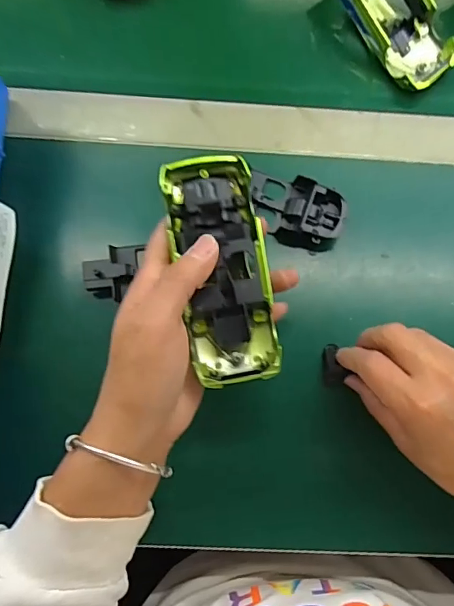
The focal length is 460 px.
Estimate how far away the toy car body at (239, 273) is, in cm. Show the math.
Edge pixels: (199, 156), (242, 383)
Real size ≈ 14.0 cm
Size in pixels = √((242 − 199)² + (383 − 156)²) = 231 px
Depth = focal length × real size ÷ size in pixels = 460 × 14.0 ÷ 231 = 27.9 cm
